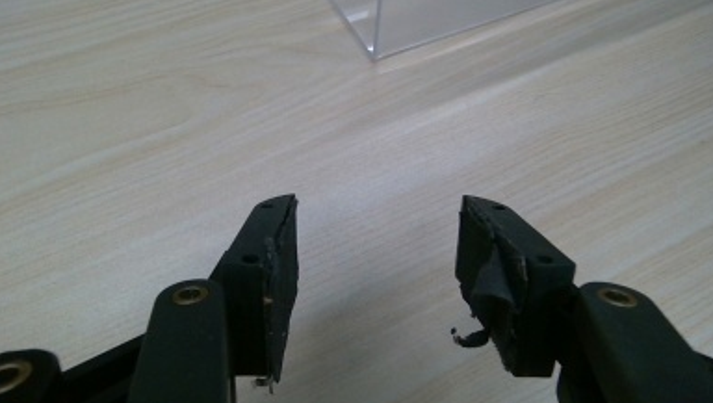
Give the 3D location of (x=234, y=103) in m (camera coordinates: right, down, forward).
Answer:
(-0.051, -0.041, 0.168)

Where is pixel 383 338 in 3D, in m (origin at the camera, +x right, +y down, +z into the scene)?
(0.008, 0.043, 0.127)

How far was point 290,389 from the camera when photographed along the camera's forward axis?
0.392 feet

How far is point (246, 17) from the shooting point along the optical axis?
0.629 ft

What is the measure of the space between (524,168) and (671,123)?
6.8cm

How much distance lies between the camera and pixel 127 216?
14.3cm

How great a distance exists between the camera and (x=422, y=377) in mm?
122

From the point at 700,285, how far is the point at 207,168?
0.179 m

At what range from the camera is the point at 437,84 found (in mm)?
176

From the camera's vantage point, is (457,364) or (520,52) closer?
(457,364)

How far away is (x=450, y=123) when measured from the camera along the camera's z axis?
0.167 m

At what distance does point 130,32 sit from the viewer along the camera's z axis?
18.5cm

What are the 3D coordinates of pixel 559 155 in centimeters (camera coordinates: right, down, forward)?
(8.0, -1.8, 16.0)

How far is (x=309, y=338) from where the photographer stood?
0.126 metres

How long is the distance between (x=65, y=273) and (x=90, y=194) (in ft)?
0.101

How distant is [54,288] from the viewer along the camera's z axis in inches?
5.13

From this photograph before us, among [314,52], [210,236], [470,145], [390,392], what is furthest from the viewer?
[314,52]

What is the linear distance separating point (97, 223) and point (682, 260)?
206mm

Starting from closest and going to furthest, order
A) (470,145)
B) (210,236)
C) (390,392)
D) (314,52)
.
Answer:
(390,392) → (210,236) → (470,145) → (314,52)

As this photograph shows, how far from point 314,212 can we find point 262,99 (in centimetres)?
5.8

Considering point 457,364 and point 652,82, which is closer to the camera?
point 457,364

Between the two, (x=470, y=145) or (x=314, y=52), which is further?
(x=314, y=52)

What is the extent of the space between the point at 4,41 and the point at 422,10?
0.190m
